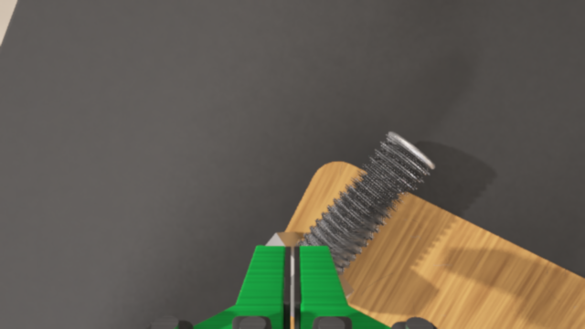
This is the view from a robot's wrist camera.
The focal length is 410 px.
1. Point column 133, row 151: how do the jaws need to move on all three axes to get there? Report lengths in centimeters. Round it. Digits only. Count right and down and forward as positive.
[-6, -2, +5]
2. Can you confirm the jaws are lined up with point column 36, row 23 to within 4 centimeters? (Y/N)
N
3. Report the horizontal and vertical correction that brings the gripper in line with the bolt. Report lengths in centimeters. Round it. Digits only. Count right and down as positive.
[+2, +0]
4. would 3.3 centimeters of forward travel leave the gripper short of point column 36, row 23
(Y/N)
Y
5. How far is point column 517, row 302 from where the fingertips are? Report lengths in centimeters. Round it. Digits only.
12
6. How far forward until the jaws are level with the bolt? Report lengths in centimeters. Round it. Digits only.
3
